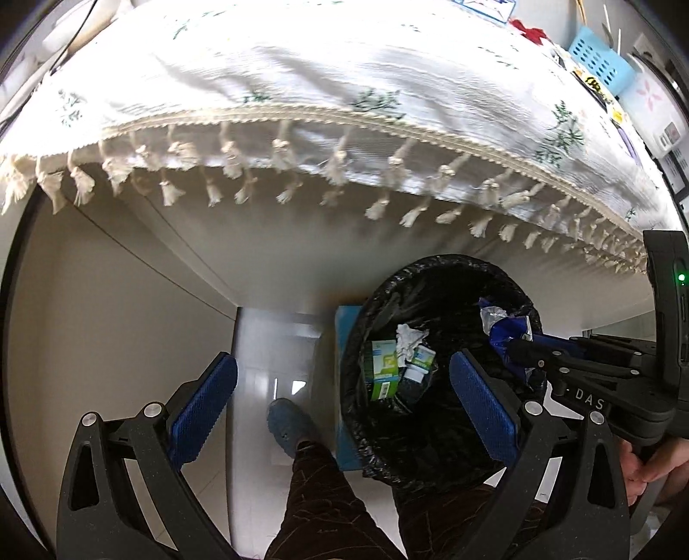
Give the depth of pixel [372, 197] relative to the camera. Report lengths in inches. Answer in a sentence. -> Pixel [372, 197] sits about 7.2 inches away.
Which has the lower depth value, pixel [460, 160] or pixel [186, 187]? Answer in a sentence. -> The nearer one is pixel [460, 160].
the depth at pixel [238, 123] (inches)? Tell me briefly. -> Roughly 4.0 inches.
Assess if pixel [422, 136] is at a larger distance from the camera than pixel [513, 200]. Write 1 for yes and 0 for no. -> 0
What's the range from the camera to pixel [156, 189] (inches)? Answer in a sentence. -> Pixel [156, 189] sits about 6.3 inches away.
How far from pixel [460, 160] is pixel [513, 200] (inches)? Answer in a sentence. -> The distance is about 2.1 inches.
What's the straight distance from pixel [186, 187] over to pixel [156, 189] (inches)? Tell me briefly. -> Around 1.0 inches, point to point.
